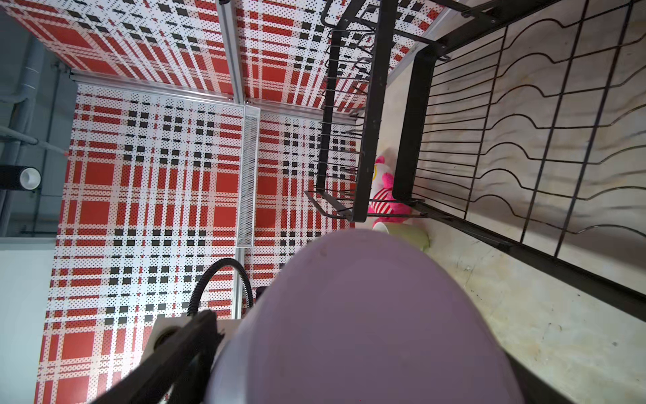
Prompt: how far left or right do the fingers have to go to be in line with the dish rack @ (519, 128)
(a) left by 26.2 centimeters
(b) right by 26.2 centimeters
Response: b

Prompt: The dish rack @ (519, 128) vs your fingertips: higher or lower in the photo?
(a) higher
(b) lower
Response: a

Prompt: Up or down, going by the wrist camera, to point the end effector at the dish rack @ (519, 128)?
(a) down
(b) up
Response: b

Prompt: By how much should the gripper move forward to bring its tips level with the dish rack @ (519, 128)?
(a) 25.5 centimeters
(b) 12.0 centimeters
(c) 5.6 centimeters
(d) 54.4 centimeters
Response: a

